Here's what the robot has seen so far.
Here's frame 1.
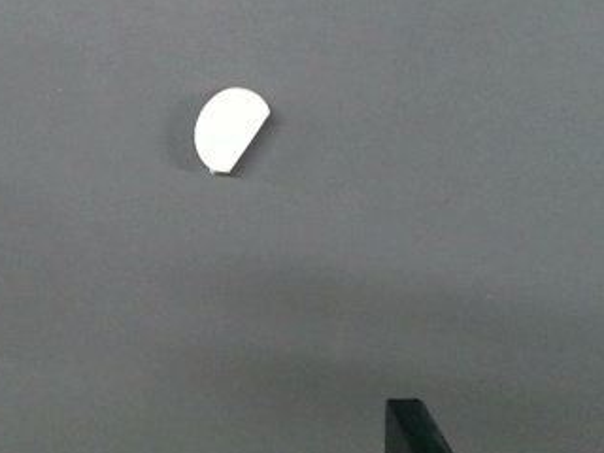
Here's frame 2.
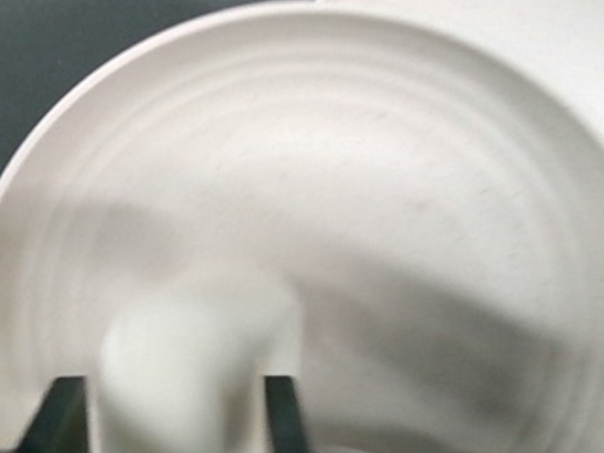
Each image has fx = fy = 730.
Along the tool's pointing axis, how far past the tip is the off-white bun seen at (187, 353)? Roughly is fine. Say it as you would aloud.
Three centimetres.
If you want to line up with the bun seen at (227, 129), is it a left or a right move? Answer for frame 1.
Right.
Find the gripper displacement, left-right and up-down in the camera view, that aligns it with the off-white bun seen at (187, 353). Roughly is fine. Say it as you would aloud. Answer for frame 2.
Right zero centimetres; up one centimetre.
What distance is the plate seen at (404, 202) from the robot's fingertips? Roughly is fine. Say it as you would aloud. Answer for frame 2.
Ten centimetres.
